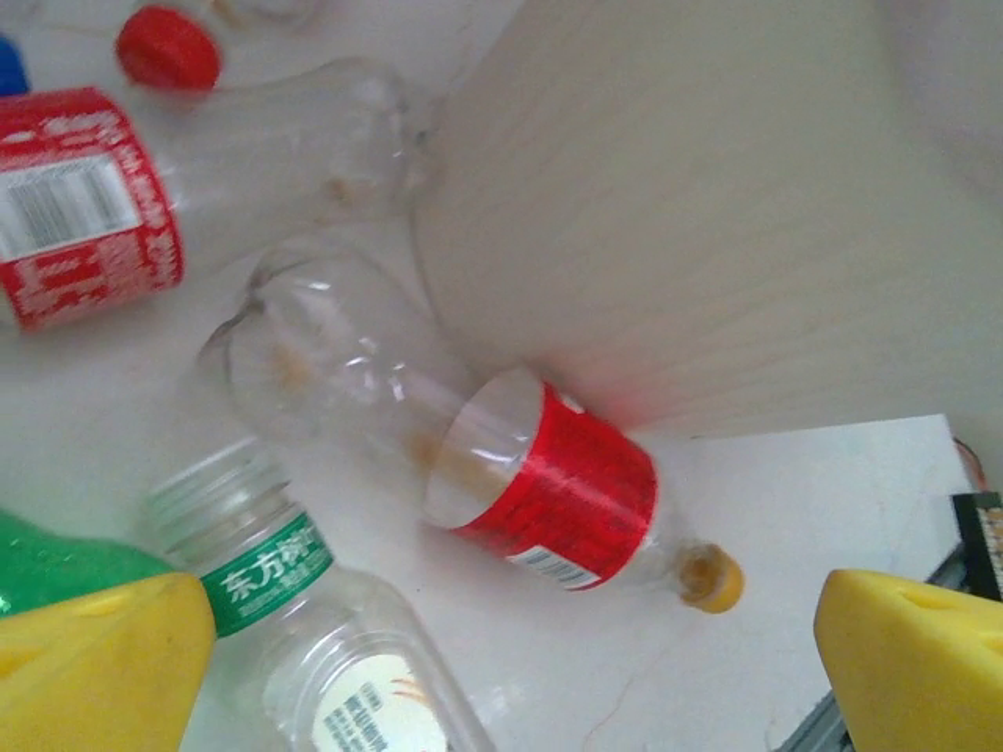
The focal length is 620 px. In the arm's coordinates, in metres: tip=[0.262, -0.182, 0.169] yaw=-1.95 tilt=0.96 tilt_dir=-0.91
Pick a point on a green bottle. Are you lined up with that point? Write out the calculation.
Green bottle: pixel (47, 567)
Spot straight below the gripper: (293, 598)
Offset right in the picture: about -0.060 m
Offset up in the picture: about 0.007 m
Picture right, in the arm's axes = (cos(yaw), sin(yaw)) = (cos(-1.95), sin(-1.95)) = (-0.370, -0.929)
Picture up, in the arm's axes = (-sin(yaw), cos(yaw)) = (0.929, -0.370)
Move = offset right * picture right + offset up * picture up = -0.060 * (-0.370, -0.929) + 0.007 * (0.929, -0.370) = (0.029, 0.053) m
Target = tip + move = (0.262, -0.182) + (0.029, 0.053) = (0.291, -0.129) m
Length of the move = sqrt(0.029^2 + 0.053^2) = 0.060 m
Lined up (within 0.02 m)? 0.060 >= 0.02, so no
